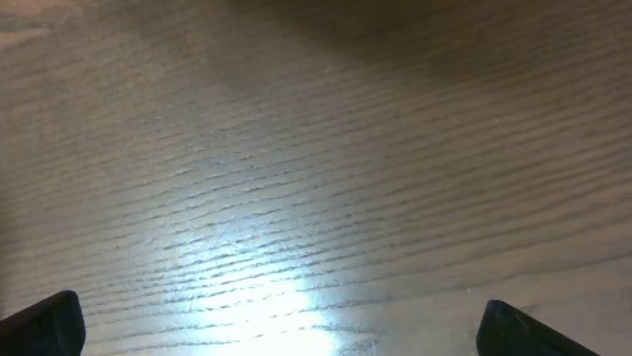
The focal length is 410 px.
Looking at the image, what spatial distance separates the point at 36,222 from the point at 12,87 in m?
0.065

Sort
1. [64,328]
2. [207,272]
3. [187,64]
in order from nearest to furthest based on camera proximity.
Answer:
[64,328], [187,64], [207,272]

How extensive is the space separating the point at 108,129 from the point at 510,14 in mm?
182

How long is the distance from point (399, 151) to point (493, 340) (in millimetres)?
108

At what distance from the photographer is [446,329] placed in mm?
211

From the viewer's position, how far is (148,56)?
176 millimetres

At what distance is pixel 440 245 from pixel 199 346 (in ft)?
0.427

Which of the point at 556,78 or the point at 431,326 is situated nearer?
the point at 556,78

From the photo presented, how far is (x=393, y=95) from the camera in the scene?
0.185 m

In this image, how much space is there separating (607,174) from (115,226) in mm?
229

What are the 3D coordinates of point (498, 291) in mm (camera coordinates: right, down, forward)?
(88, 55, 208)

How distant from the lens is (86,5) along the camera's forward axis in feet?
0.558

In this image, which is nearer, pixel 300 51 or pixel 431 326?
pixel 300 51

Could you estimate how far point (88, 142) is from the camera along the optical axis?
7.19 inches

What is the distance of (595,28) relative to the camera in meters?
0.183

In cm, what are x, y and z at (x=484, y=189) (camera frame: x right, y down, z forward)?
(7.6, 0.5, 19.6)

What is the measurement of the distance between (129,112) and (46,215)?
0.067 metres

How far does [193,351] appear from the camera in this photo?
20.8 cm

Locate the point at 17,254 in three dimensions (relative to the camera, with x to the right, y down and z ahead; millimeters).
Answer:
(-150, 38, 193)

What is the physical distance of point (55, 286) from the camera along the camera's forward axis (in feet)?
0.647

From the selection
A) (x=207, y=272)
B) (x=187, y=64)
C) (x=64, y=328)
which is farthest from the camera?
(x=207, y=272)

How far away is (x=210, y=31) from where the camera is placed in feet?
0.575

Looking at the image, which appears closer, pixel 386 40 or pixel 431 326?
pixel 386 40
